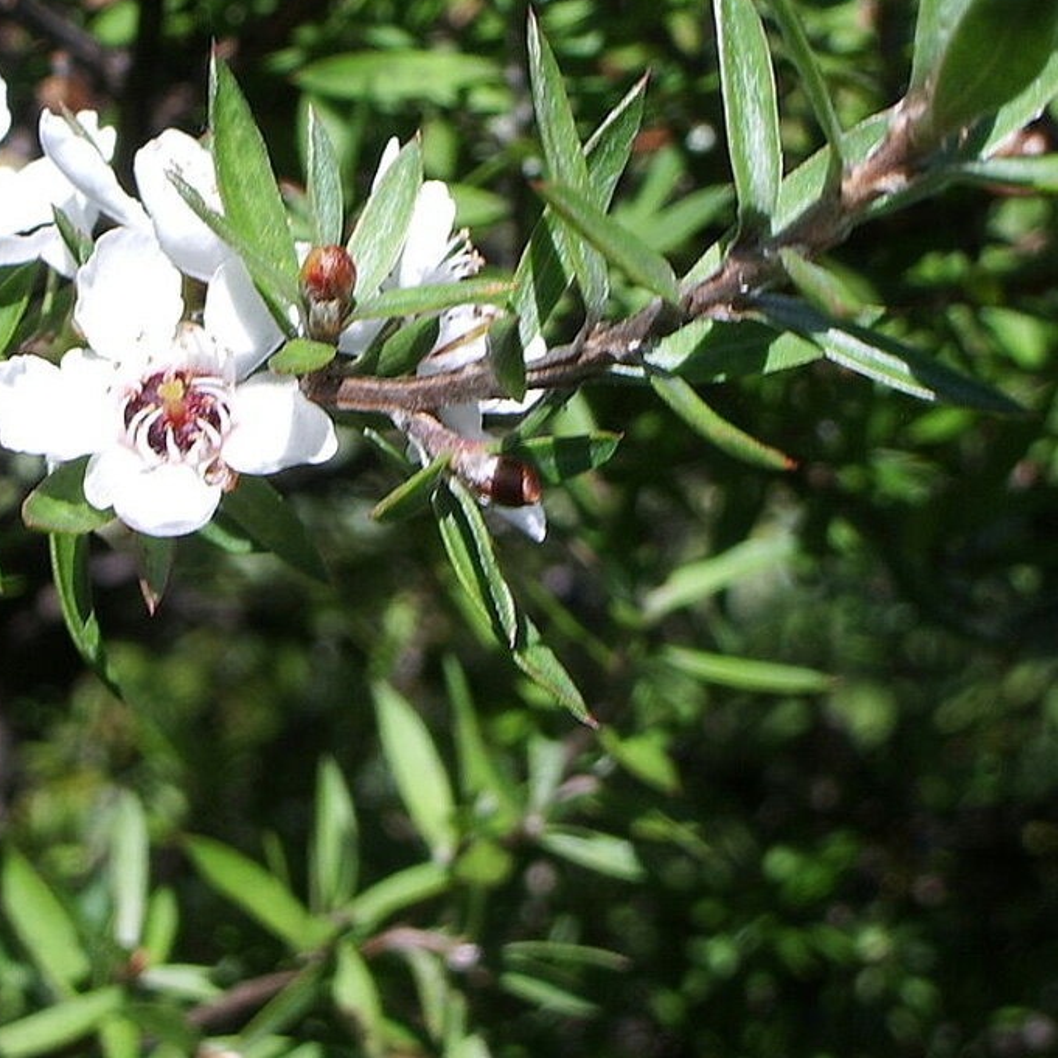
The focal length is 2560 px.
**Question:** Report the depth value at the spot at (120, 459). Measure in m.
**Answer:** Roughly 0.123 meters from the viewpoint.

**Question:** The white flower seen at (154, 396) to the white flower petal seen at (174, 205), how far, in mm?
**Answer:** That's roughly 10 millimeters.

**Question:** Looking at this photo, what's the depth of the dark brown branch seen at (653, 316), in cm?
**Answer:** Approximately 12.0 centimeters.

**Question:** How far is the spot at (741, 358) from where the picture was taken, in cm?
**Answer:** Maybe 12.1 centimeters.

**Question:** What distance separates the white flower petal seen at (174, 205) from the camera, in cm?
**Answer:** About 12.2 centimeters.

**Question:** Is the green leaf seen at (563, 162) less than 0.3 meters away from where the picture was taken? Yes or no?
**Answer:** Yes

